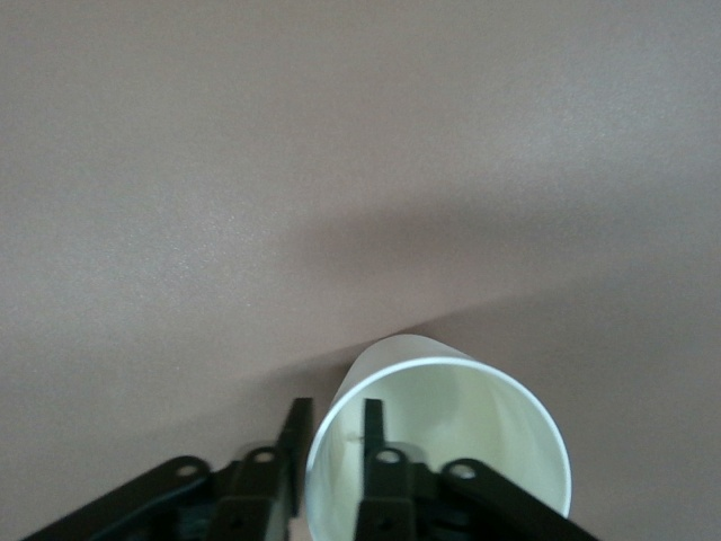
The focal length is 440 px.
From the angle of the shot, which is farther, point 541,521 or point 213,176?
point 213,176

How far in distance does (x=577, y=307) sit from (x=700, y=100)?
11.0 cm

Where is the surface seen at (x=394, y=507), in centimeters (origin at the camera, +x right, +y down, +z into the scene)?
(0.7, 4.9, 9.2)

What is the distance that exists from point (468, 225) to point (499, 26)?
0.295ft

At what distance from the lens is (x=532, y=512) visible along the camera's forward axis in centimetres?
9.6

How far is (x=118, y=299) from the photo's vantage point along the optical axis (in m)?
0.195

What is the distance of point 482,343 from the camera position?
0.203m

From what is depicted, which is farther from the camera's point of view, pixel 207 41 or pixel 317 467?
pixel 207 41

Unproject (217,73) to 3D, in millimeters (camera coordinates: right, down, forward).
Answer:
(-64, -88, 190)

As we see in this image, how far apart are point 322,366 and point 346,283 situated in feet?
0.131

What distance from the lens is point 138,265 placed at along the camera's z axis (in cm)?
19.4

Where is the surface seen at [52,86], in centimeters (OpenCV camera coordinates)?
(-13.5, -8.2, 18.7)

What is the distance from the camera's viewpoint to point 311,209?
0.642 feet

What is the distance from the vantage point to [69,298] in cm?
19.4

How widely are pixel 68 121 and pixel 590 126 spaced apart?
9.18 inches

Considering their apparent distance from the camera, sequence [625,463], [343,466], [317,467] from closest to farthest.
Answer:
[317,467] → [343,466] → [625,463]

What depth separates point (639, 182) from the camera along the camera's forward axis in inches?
7.93

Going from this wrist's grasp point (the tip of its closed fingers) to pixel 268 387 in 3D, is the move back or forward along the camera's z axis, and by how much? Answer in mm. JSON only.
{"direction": "forward", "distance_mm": 36}

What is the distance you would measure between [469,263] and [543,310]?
42 mm

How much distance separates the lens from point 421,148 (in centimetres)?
19.6

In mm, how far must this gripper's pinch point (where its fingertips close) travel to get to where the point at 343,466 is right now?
13

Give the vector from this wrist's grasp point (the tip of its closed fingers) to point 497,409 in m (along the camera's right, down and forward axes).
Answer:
(0.063, -0.009, 0.007)

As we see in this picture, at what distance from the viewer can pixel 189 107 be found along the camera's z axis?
0.190 metres

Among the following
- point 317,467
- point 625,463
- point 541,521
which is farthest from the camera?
point 625,463

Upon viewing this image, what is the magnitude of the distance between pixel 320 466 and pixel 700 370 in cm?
19.0

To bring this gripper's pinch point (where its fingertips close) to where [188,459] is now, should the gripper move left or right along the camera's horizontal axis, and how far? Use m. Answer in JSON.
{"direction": "left", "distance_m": 0.036}

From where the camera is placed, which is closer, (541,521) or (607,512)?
(541,521)
